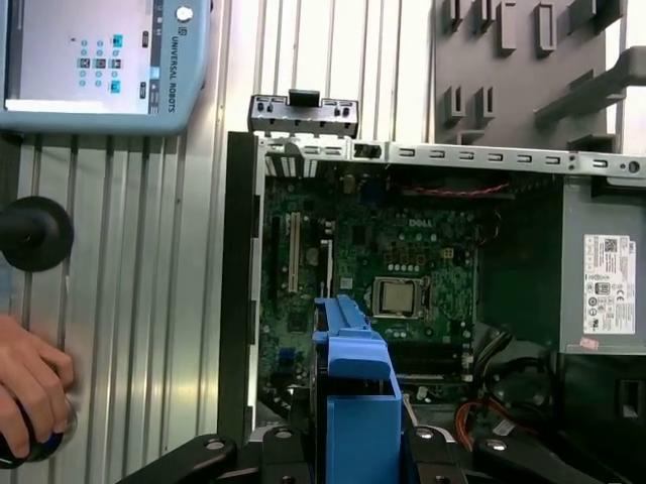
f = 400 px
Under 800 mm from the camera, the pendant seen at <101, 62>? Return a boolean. True
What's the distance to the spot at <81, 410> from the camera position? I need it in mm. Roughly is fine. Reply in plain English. The depth of the spot at <81, 410> is 441 mm.
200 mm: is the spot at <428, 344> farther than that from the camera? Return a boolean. True
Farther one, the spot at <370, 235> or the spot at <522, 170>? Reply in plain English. In this photo, of the spot at <370, 235> and the spot at <522, 170>, the more distant one is the spot at <370, 235>.
